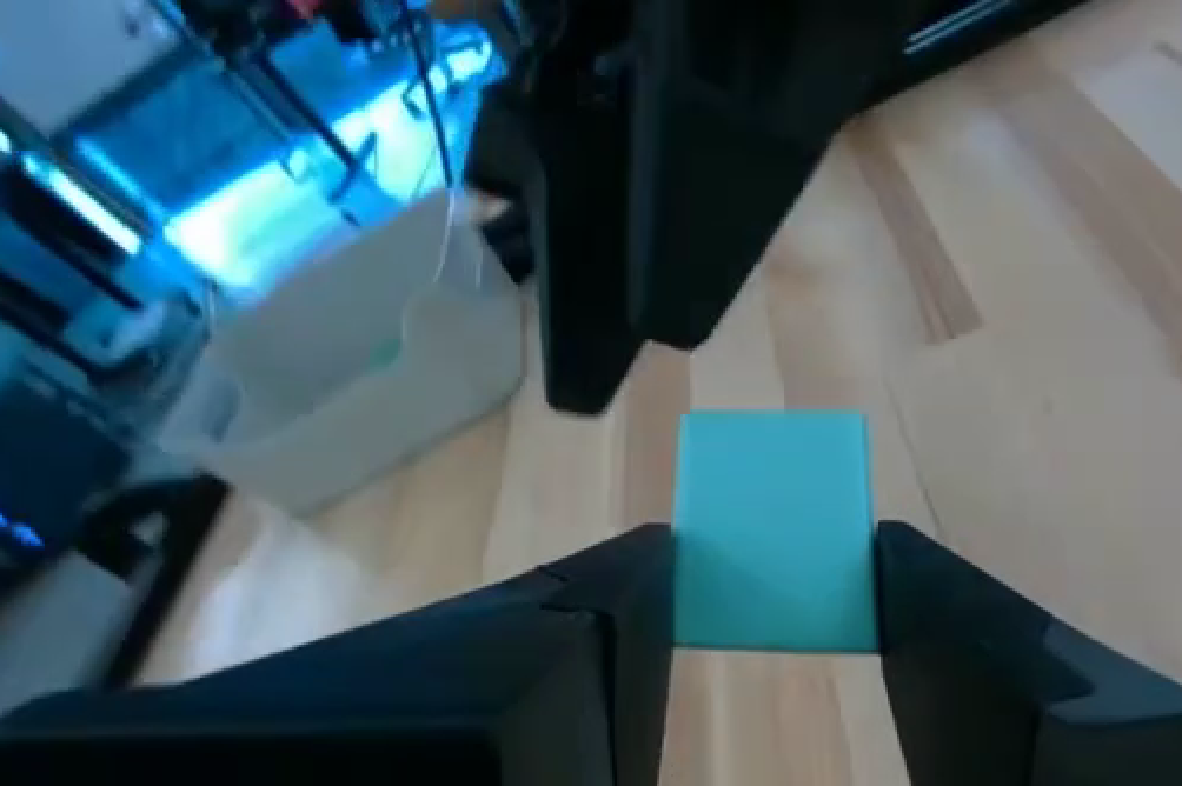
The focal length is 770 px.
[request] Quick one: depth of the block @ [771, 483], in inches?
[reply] 4.3 in
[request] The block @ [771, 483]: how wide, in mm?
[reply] 27 mm
